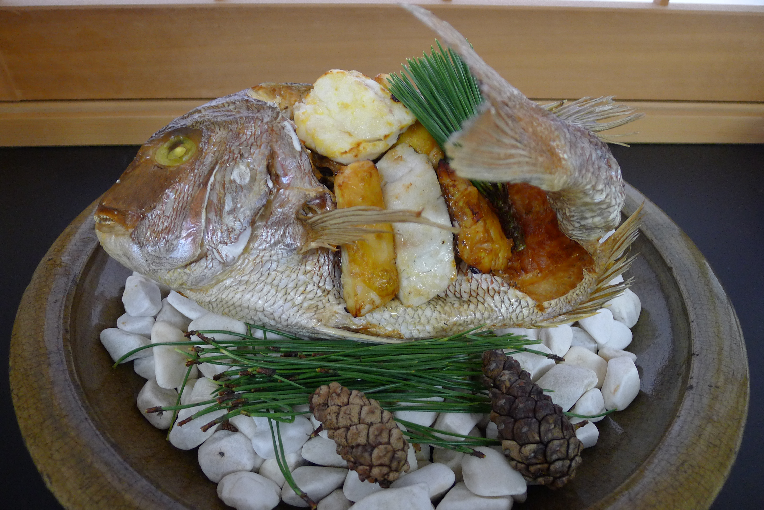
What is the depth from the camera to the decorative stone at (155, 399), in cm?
22.2
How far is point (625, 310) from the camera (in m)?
0.28
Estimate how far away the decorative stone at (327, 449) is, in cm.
22.6
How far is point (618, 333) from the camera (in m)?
0.29
